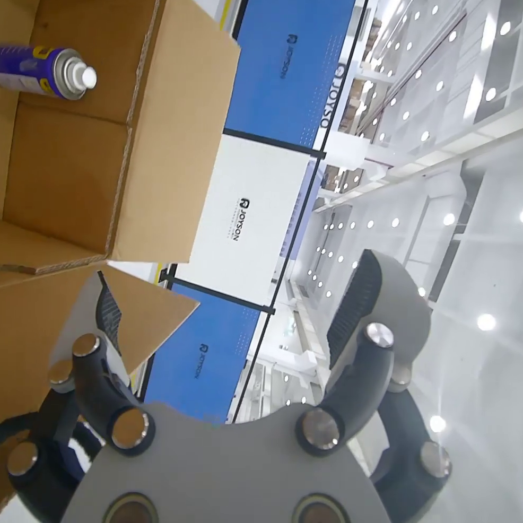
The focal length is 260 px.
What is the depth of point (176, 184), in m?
0.331
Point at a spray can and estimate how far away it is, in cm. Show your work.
Location: (55, 72)
Opposite edges: (39, 93), (43, 46)
Size in pixels = √((43 - 39)² + (93 - 46)²) = 47 px
Real size ≈ 4.5 cm
Distance from the camera = focal length × real size / size in pixels = 260 × 4.5 / 47 = 24.9 cm
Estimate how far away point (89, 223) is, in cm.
29.0
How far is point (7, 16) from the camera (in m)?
0.238
